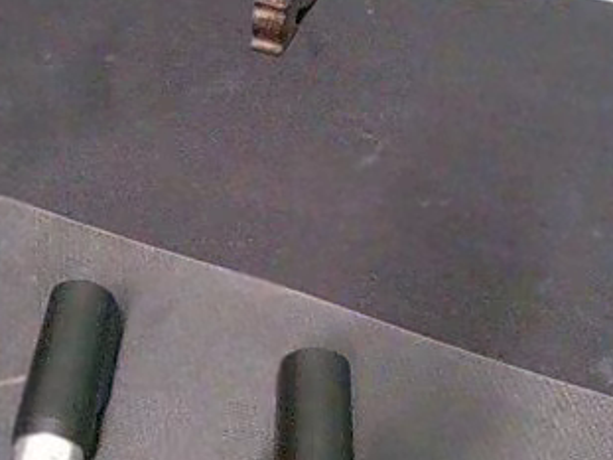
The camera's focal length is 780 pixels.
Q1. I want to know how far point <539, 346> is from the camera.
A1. 22.6 cm

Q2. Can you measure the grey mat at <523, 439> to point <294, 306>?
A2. 7.3 cm

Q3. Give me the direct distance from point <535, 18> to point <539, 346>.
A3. 17.3 cm

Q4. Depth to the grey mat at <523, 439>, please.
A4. 20.5 cm

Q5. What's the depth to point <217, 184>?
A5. 26.4 cm

